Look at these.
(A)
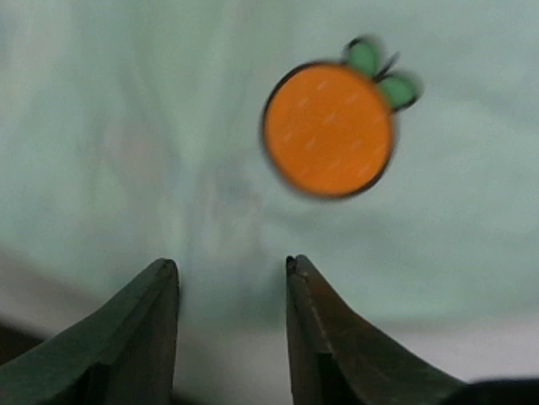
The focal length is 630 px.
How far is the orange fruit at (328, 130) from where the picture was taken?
Around 21.6cm
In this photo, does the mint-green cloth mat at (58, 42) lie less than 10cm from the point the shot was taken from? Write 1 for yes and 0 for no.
0
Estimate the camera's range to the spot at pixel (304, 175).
Around 21.6cm
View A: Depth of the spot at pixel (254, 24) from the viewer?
Around 21.8cm
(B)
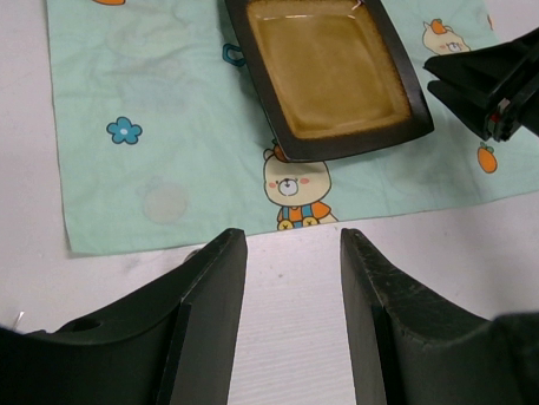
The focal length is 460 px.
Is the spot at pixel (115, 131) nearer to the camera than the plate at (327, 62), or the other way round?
The spot at pixel (115, 131)
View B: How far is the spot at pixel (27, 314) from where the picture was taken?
Around 32.3cm
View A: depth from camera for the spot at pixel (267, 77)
Around 21.7cm
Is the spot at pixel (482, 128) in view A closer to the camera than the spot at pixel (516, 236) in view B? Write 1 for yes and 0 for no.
1
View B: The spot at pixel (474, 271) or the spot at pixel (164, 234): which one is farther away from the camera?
The spot at pixel (474, 271)
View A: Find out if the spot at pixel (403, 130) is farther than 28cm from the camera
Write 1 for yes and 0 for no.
0
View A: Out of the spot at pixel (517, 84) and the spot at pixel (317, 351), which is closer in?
The spot at pixel (317, 351)
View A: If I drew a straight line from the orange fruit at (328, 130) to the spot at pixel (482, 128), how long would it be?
Around 5.1cm
